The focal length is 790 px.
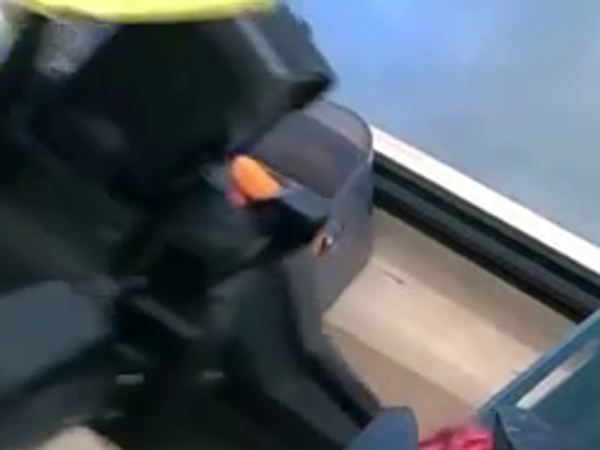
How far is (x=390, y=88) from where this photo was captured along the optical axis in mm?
1679

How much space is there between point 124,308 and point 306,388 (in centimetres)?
4.8

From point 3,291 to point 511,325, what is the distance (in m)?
0.26

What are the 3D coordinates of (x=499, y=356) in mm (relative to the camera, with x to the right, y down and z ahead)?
(98, 64, 370)

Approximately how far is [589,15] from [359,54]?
0.51 meters

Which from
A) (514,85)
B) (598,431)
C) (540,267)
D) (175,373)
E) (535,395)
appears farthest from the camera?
(514,85)

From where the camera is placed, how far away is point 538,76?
162.7cm

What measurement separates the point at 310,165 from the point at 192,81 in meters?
0.25

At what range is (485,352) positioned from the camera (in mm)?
373

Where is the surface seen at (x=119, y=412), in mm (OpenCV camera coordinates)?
(-39, 42, 176)

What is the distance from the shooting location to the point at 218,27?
0.581 ft

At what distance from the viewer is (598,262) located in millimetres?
377

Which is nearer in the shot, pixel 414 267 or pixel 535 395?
pixel 535 395

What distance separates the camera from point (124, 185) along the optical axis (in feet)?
0.61

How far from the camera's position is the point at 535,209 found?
56.45 inches

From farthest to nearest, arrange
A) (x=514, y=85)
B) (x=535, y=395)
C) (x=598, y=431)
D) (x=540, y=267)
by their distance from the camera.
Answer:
(x=514, y=85) → (x=540, y=267) → (x=598, y=431) → (x=535, y=395)

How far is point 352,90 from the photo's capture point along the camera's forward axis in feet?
5.56

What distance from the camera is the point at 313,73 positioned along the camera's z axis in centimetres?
19.2

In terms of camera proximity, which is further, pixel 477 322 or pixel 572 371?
pixel 477 322

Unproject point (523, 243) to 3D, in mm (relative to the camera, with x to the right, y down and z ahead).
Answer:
(113, 9, 386)

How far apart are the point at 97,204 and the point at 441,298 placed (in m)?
0.24

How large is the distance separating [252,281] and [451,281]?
0.754 ft

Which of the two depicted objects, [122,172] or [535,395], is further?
[535,395]
